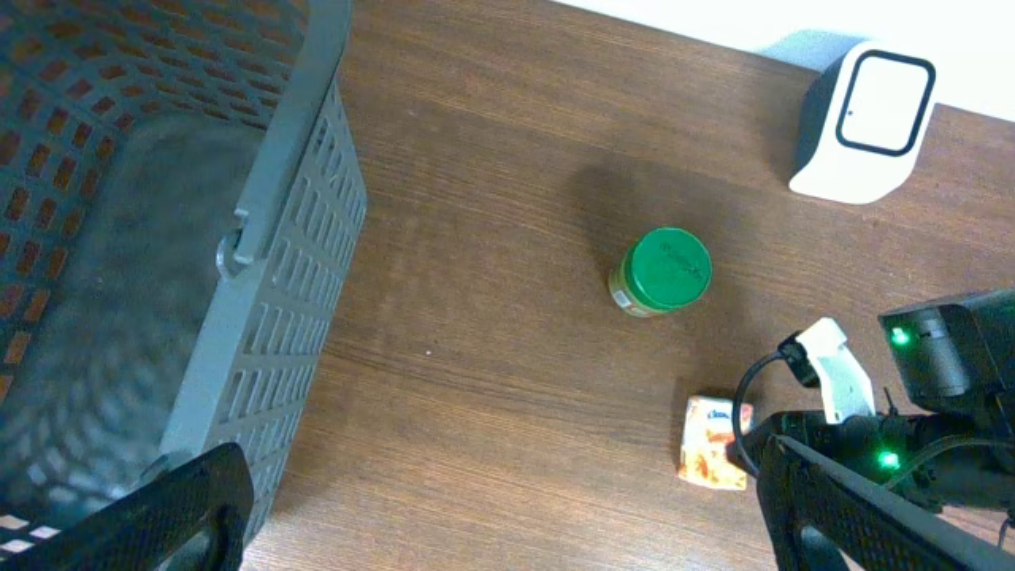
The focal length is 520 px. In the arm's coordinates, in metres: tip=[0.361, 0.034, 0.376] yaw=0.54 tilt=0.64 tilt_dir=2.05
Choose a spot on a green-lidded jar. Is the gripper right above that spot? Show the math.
Green-lidded jar: pixel (660, 278)
Spot straight below the gripper: (487, 400)
Offset right in the image ≈ 0.139 m
Offset up in the image ≈ 0.101 m
Image right, in the arm's axes = (cos(yaw), sin(yaw)) = (cos(0.54), sin(0.54)) = (0.858, 0.514)
Image up, in the arm's axes = (-sin(yaw), cos(yaw)) = (-0.514, 0.858)
Move = offset right · image right + offset up · image up = 0.139 · (0.858, 0.514) + 0.101 · (-0.514, 0.858) = (0.067, 0.158) m
Target = tip + move = (0.361, 0.034) + (0.067, 0.158) = (0.428, 0.192) m
Distance to move = √(0.067² + 0.158²) = 0.172 m
Lined up (within 0.02 m)? 0.172 ≥ 0.02, so no
